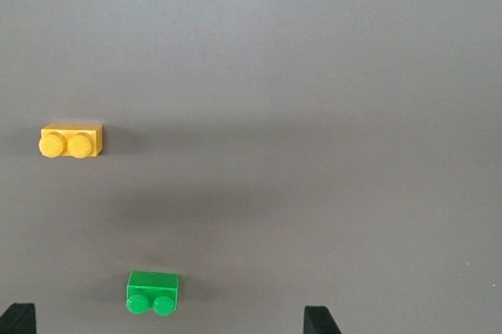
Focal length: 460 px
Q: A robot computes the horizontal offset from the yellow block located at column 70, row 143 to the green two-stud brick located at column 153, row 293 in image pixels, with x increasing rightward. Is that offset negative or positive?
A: positive
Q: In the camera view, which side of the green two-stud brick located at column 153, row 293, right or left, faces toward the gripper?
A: right
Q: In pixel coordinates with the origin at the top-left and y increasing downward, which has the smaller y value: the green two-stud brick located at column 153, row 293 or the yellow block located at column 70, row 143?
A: the yellow block
